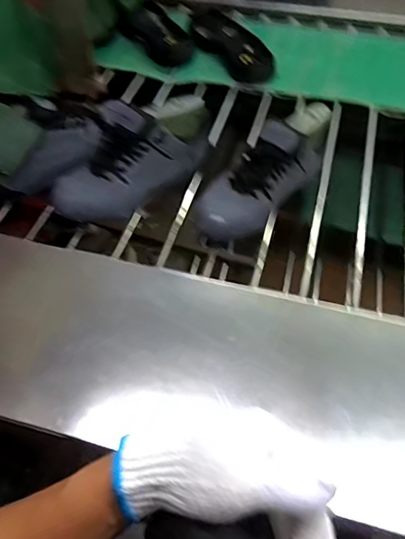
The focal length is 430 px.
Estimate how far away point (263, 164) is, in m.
0.602
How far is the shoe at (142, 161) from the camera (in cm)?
66.9
